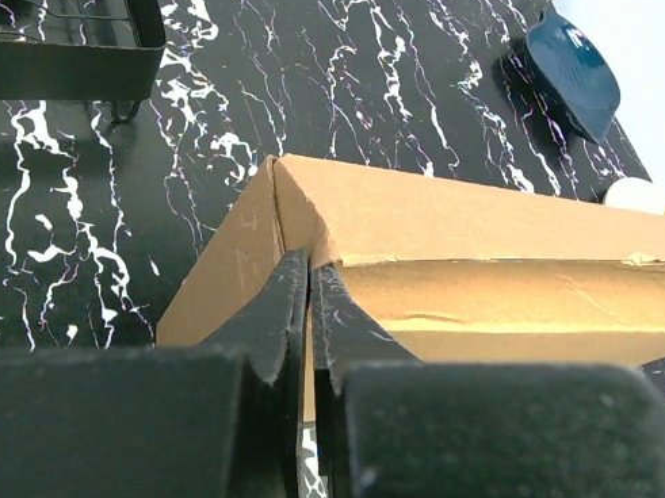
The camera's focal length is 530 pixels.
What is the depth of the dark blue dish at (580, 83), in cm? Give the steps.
Physical size ≈ 15.2 cm
Opposite edges: (536, 26), (611, 123)
Size in pixels = sqrt((611 - 536)^2 + (123 - 26)^2) = 123 px
Distance from the camera = focal length * physical size / size in pixels = 530 * 15.2 / 123 = 65.5 cm
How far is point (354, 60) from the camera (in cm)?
51.1
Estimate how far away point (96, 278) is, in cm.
30.8
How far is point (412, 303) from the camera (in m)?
0.176
